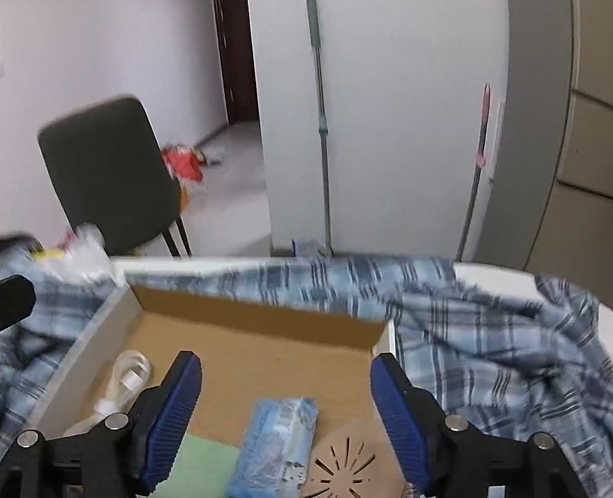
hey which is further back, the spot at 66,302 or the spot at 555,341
I think the spot at 66,302.
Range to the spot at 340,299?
Looks like 29.8 centimeters.
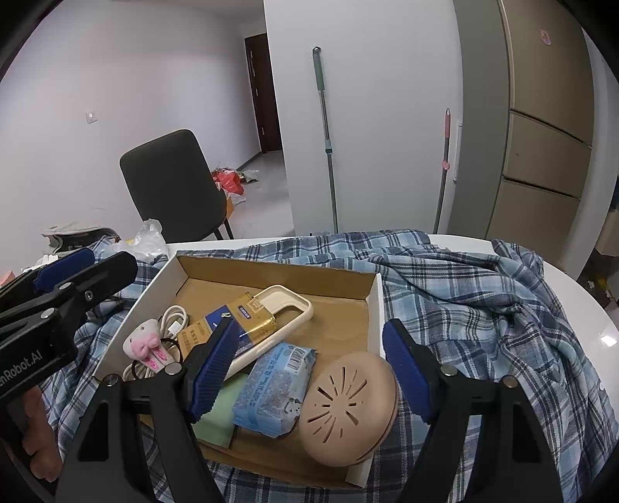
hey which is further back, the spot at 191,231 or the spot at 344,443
I think the spot at 191,231.
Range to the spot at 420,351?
Looks like 8.2 centimeters.
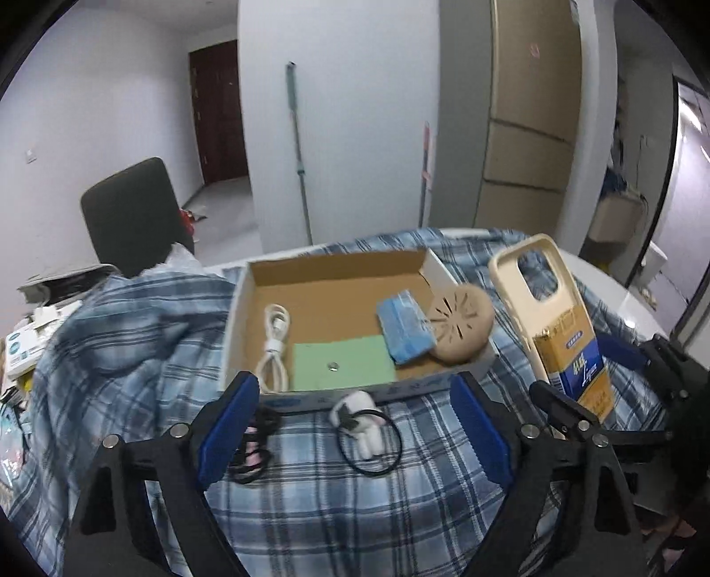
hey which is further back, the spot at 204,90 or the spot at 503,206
I think the spot at 204,90.
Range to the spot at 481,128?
Looks like 81.9 centimeters.
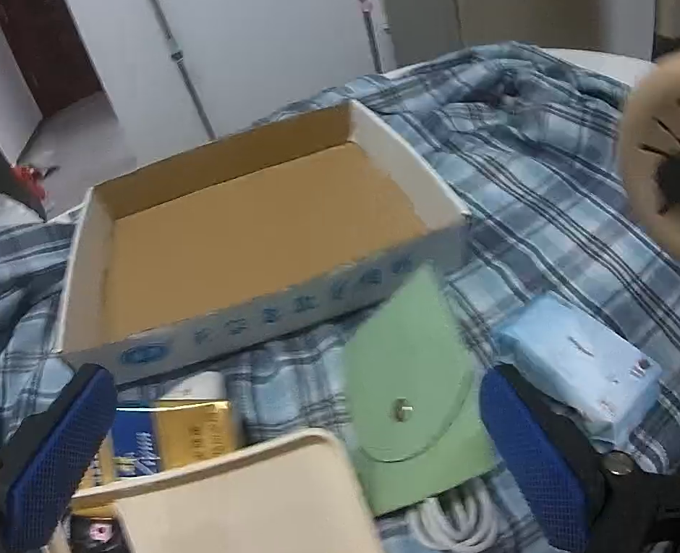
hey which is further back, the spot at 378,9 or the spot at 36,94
I think the spot at 36,94.
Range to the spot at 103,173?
Looks like 219.7 centimeters.
